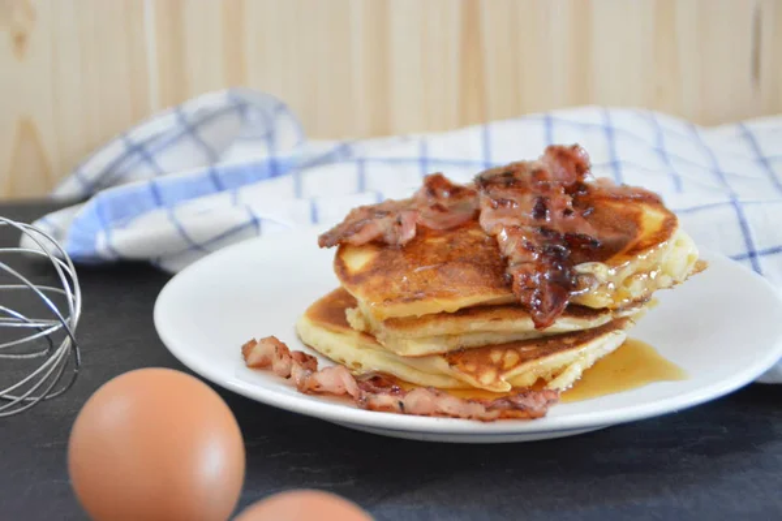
Input: Estimate the actual length of the crispy bacon near column 508, row 218.
Output: 12.0 centimetres.
Input: Report the longest visible dimension of the stack of pancakes near column 481, row 313.
Output: 13.2 centimetres.
Input: what length is the pancake near column 482, row 266
Output: 11.9 centimetres.
Input: What is the true 3D distance from the pancake near column 482, row 266 to the crispy bacon near column 508, row 218?
Output: 2.6 centimetres.
